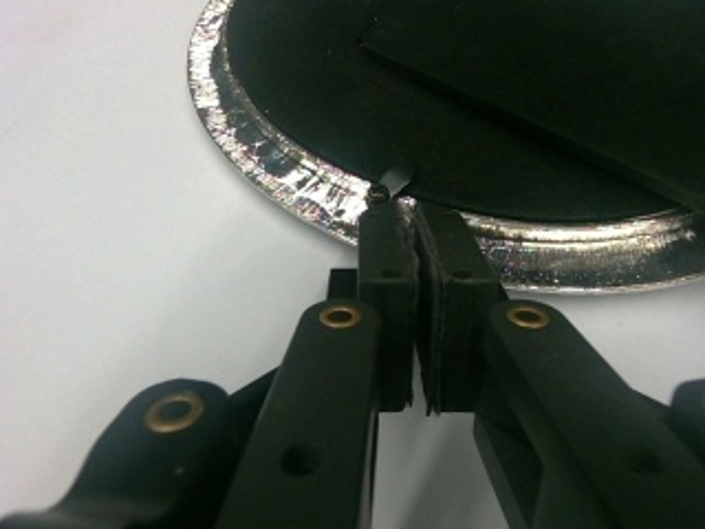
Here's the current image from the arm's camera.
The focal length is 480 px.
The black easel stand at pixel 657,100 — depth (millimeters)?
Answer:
117 mm
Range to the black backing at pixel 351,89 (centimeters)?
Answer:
12.5 cm
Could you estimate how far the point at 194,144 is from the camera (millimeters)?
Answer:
141 mm
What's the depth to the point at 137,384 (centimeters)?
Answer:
11.1 cm
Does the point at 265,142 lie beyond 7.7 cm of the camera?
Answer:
Yes
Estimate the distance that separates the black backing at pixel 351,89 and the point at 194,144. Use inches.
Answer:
1.9 in
